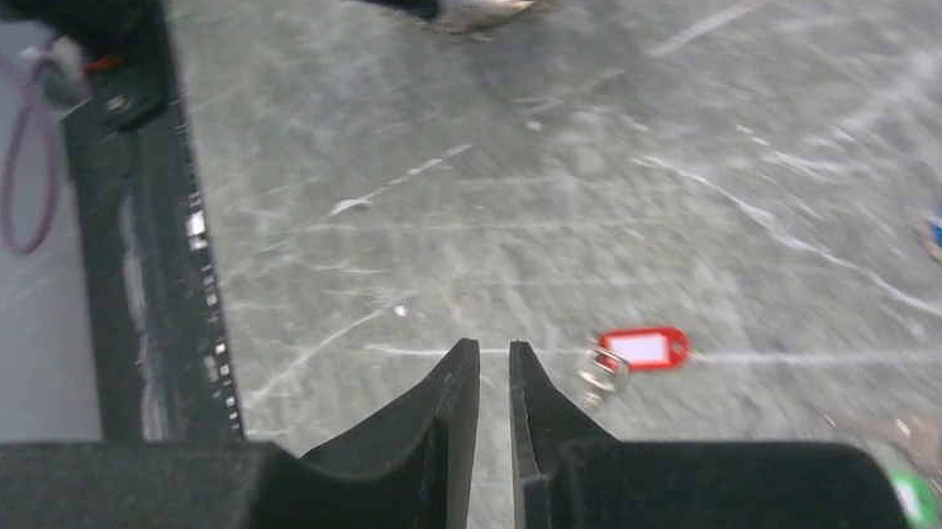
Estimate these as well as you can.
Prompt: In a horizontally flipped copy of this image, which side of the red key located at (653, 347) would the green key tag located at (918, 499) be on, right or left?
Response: Left

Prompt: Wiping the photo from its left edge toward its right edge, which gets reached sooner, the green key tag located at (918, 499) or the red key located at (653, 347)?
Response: The red key

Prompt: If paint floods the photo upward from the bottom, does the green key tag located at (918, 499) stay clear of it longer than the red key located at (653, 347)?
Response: No

